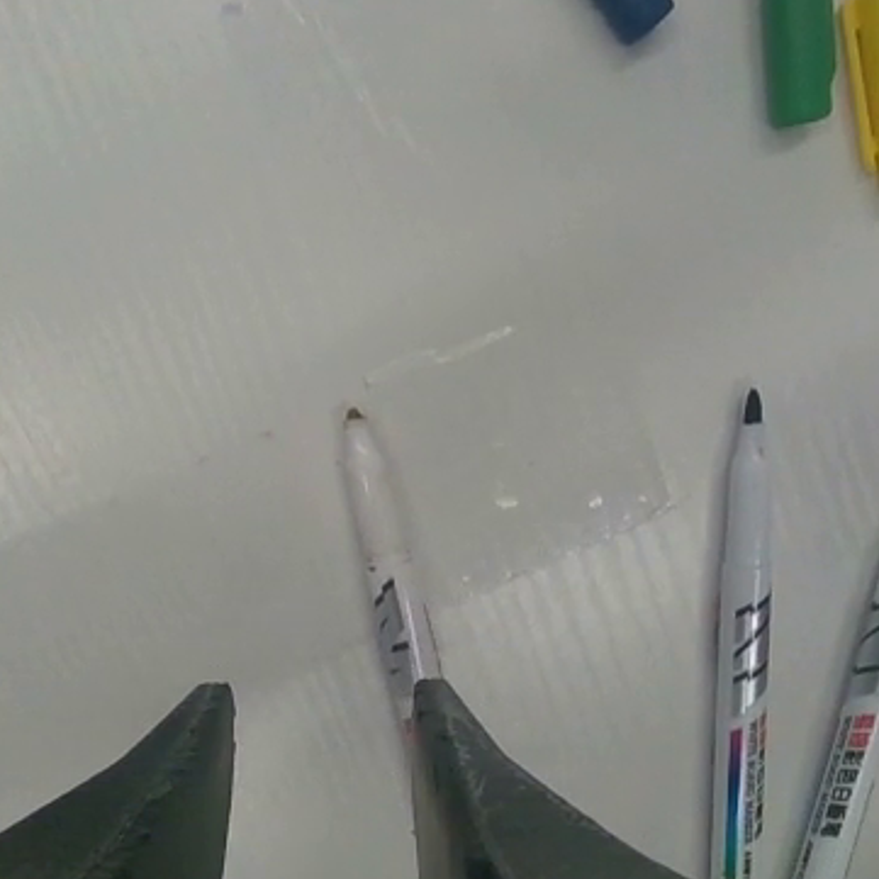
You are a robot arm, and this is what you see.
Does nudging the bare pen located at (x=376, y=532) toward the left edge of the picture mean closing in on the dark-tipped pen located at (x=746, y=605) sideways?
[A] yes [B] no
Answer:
[B] no
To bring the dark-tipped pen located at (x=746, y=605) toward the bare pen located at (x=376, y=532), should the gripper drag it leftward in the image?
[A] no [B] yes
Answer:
[B] yes
